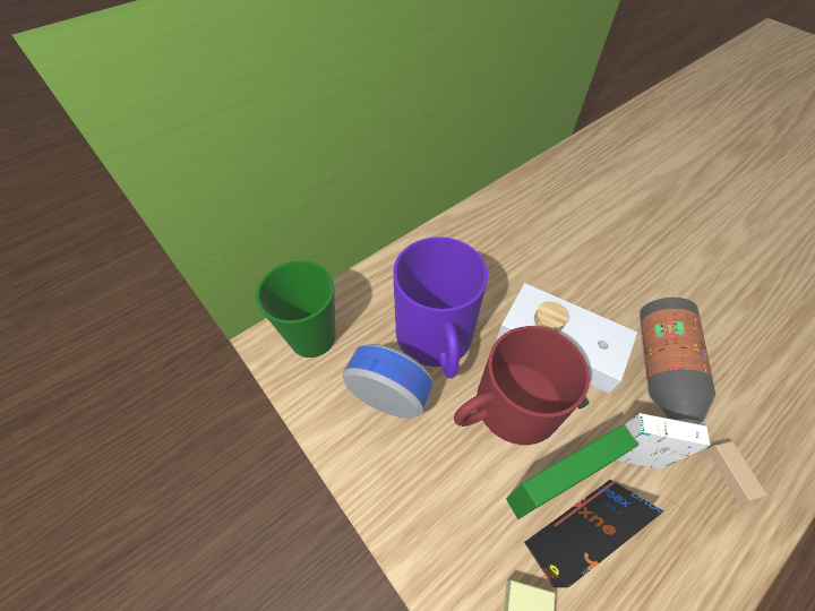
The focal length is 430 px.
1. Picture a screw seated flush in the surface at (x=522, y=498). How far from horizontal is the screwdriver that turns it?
0°
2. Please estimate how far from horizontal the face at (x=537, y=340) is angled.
90°
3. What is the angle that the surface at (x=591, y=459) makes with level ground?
0°
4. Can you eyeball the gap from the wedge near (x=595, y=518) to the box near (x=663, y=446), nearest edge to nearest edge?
2 cm
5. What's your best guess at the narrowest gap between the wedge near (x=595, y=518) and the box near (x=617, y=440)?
1 cm
